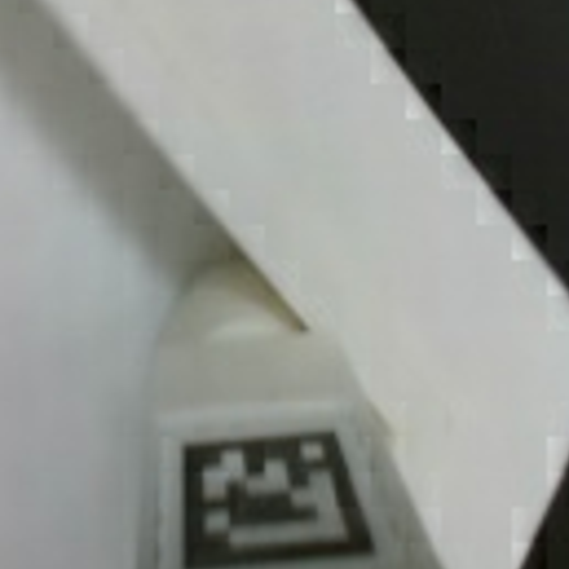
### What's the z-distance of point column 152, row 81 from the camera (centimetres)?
Approx. 10 cm

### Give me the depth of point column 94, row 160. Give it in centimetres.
Approx. 13 cm

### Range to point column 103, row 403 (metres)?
Approx. 0.14 m

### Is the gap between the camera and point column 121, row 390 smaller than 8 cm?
No

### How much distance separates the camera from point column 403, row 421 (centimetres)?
Approx. 12 cm

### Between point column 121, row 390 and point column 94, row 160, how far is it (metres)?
Approx. 0.03 m

